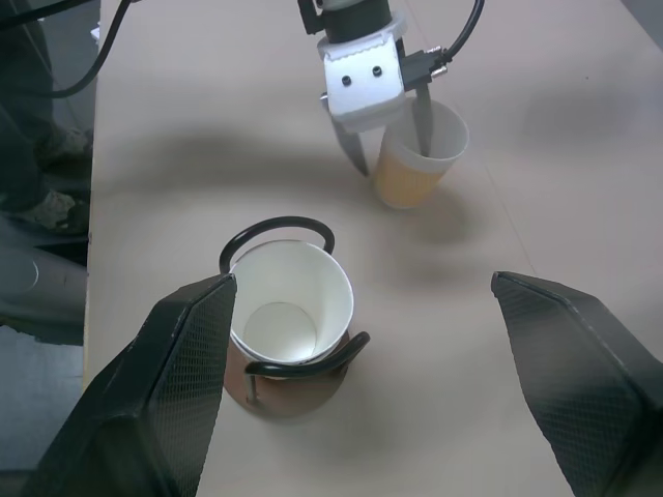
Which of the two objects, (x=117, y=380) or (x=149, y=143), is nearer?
(x=117, y=380)

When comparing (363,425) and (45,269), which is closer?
(363,425)

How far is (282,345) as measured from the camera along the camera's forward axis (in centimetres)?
30.8

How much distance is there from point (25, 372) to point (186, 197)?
36.35 inches

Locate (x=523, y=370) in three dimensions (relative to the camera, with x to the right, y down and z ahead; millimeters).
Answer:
(43, 26, 88)

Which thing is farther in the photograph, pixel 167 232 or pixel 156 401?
pixel 167 232

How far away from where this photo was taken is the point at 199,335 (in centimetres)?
7.7

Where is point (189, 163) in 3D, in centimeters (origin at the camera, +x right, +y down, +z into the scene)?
(-13.0, -8.2, 38.2)

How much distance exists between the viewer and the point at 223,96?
0.424m

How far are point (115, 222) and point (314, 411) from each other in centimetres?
22.8

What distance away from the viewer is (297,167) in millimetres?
395

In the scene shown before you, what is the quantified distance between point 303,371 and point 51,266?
0.399 meters

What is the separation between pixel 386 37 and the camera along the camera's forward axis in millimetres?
234

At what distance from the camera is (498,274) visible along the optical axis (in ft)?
0.333

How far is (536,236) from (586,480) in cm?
37.7

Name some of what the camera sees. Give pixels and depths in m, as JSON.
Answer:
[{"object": "tan paper cup", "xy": [406, 179], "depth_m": 0.354}]

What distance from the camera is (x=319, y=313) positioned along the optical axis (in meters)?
0.303

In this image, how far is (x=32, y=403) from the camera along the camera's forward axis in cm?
94.4
